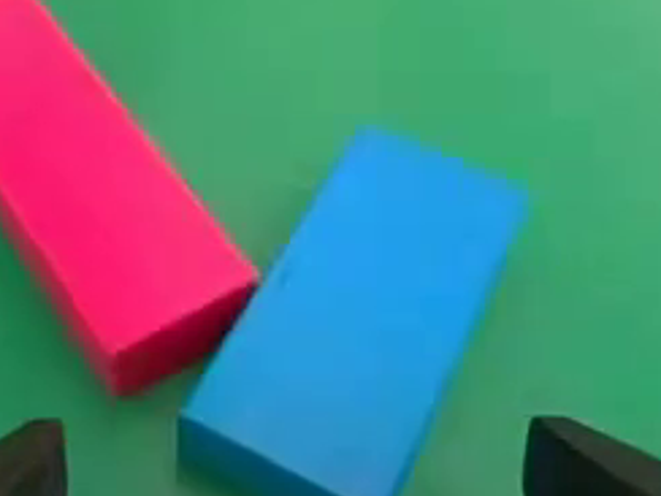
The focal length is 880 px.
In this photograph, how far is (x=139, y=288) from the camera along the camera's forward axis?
4.81 inches

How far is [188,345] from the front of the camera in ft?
0.418

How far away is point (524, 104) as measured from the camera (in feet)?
0.581

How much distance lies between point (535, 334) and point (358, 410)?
43mm

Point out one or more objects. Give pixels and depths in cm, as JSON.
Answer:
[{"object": "pink-red bar", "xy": [74, 177], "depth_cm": 13.2}, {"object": "blue bar", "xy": [358, 332], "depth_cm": 12.3}]

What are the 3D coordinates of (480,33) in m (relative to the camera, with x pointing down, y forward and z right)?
(-0.043, 0.188, 0.030)

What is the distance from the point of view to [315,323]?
0.401 ft

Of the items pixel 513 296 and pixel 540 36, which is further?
pixel 540 36

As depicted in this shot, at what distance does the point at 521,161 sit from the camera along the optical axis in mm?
168

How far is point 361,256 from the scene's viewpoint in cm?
13.0

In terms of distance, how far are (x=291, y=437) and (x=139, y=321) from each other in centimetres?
2.7

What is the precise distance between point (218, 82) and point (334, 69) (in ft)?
0.076

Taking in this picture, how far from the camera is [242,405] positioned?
0.372ft

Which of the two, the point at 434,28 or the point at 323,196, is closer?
the point at 323,196

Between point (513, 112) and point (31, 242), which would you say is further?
point (513, 112)

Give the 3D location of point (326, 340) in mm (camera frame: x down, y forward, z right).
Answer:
(13, 121, -1)

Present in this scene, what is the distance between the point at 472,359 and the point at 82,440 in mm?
62

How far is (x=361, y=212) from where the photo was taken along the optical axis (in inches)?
5.33
